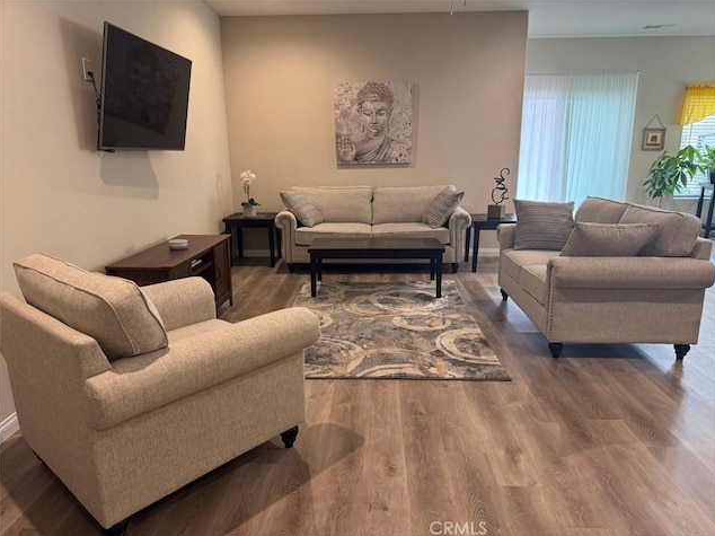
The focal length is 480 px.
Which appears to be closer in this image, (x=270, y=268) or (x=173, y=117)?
(x=173, y=117)

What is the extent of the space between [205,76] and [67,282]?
4.00 m

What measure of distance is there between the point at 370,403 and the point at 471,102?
4.27 metres

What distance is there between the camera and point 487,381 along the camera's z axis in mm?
2762

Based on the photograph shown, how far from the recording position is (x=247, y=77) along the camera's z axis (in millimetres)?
5638

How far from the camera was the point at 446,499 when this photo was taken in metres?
1.84

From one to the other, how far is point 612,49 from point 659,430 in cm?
610

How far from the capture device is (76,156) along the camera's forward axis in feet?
9.03

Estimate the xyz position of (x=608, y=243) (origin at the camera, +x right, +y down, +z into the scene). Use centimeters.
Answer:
(151, -15, 288)

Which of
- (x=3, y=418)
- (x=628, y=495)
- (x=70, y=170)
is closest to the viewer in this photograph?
(x=628, y=495)

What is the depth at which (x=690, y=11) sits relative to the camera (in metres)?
5.41

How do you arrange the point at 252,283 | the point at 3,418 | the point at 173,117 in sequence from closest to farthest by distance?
the point at 3,418 → the point at 173,117 → the point at 252,283

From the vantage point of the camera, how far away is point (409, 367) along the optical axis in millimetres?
2932

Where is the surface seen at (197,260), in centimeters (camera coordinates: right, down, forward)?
(-116, -6, 349)

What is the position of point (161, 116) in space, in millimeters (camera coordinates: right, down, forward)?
(-1455, -1124, 3571)

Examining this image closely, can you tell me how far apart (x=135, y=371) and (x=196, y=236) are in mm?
2694

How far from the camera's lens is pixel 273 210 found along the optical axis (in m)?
5.96

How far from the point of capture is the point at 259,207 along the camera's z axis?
19.6 ft

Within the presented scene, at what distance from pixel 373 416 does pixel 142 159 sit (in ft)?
8.38

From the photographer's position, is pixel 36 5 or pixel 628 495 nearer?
pixel 628 495

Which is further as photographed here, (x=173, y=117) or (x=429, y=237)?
(x=429, y=237)

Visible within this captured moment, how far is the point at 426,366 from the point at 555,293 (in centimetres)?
89

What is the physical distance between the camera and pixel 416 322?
3682 mm
